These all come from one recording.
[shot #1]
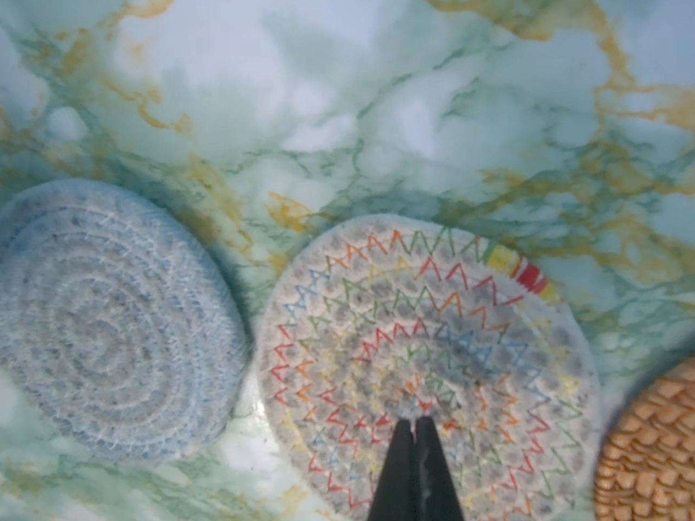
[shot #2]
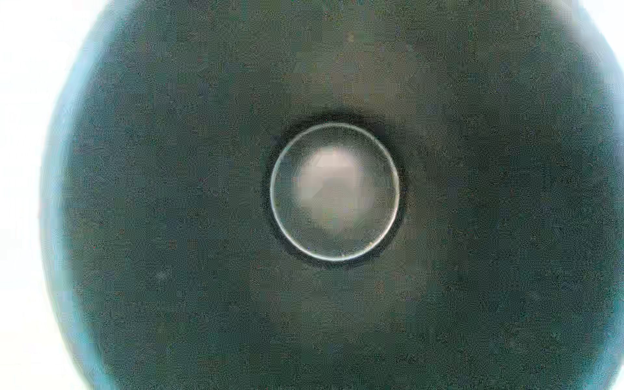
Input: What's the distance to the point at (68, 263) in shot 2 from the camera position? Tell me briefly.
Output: Maybe 3.7 centimetres.
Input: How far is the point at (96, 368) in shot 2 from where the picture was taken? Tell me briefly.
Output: Close to 3.6 centimetres.
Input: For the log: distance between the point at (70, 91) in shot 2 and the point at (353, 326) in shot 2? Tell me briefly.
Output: Close to 9.2 centimetres.
